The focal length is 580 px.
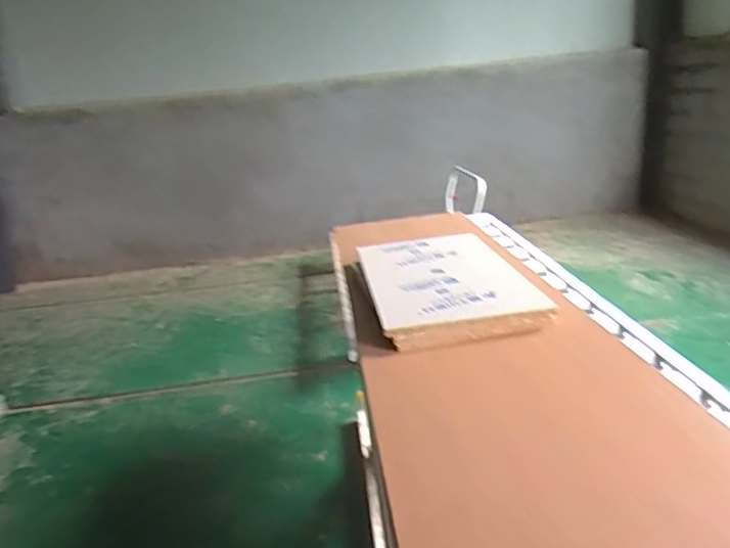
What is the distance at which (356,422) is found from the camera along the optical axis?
8.489 feet

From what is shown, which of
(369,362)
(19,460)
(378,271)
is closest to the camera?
(369,362)

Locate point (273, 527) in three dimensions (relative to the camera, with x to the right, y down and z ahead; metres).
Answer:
(-0.342, 0.945, 2.181)

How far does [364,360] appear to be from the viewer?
1354 millimetres

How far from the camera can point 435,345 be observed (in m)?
1.394

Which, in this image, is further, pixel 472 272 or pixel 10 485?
pixel 10 485

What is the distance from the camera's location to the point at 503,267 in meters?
1.679

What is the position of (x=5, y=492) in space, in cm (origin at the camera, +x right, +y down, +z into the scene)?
(-140.9, 85.6, 229.0)

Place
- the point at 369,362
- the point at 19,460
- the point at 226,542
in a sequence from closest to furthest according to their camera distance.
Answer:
1. the point at 369,362
2. the point at 226,542
3. the point at 19,460

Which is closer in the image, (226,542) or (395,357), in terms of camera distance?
(395,357)

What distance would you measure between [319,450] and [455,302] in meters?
1.297

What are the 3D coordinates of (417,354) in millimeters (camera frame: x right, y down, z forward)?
(123, 188, 1366)

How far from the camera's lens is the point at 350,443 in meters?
2.502

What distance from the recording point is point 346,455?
8.041 ft

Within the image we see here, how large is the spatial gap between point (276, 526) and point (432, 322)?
119.7cm

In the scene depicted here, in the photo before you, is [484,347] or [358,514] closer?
[484,347]

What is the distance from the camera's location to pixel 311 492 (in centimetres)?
234.9

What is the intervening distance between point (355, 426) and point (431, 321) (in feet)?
4.192

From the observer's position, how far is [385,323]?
142.5 cm

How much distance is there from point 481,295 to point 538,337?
221 millimetres

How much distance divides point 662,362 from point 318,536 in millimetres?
1265

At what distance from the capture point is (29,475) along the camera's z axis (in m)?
2.338

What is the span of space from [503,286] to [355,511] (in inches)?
38.50
